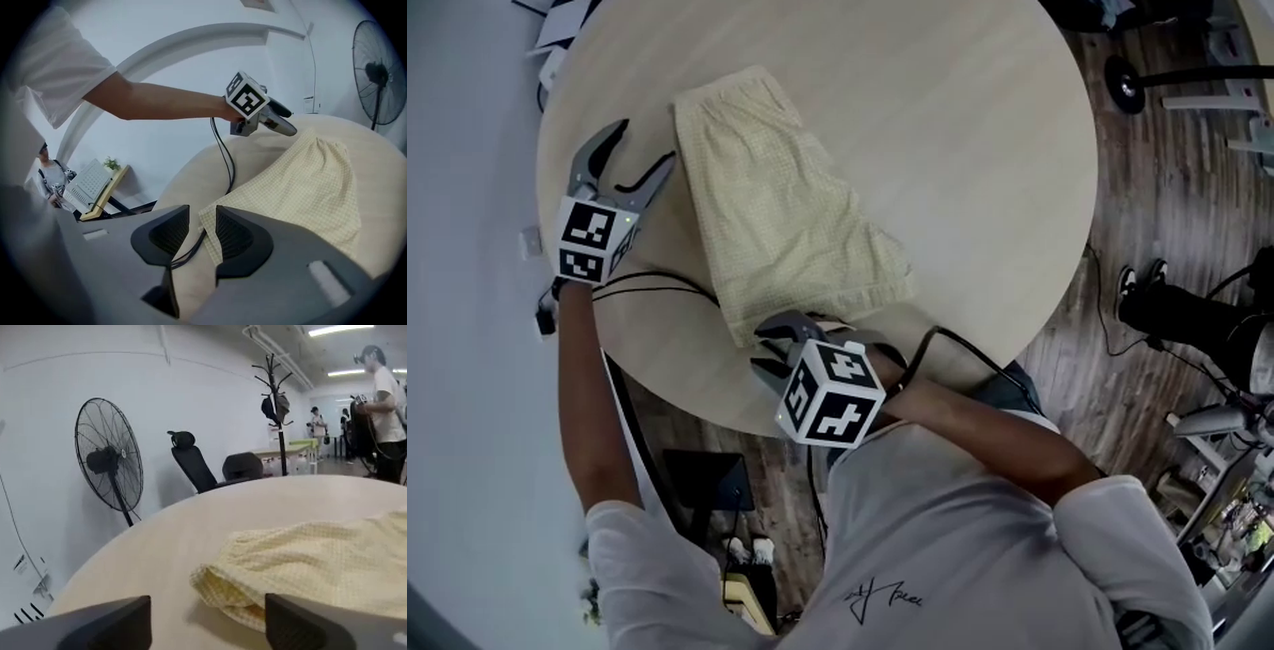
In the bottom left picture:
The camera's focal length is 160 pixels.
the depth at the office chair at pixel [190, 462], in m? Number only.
1.326

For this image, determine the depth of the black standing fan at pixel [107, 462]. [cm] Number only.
98.4

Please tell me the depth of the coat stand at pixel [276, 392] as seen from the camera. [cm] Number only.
137.6

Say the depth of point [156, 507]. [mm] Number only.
1579

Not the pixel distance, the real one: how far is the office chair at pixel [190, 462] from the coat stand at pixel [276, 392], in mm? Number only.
1044

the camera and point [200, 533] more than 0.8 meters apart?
nope

